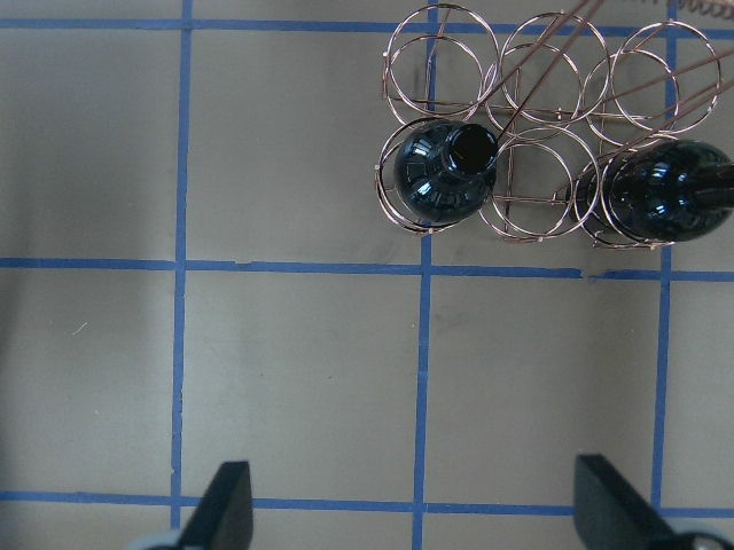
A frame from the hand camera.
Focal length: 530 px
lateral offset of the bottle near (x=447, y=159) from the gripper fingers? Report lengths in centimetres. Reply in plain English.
That's 2.8 centimetres to the right.

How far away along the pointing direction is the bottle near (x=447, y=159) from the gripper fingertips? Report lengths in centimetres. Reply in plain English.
I'd say 12.4 centimetres.

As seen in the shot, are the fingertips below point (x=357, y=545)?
No.

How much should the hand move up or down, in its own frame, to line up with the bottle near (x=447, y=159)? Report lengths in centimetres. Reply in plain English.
Estimate: 10.7 centimetres up.

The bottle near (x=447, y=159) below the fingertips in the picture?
No.

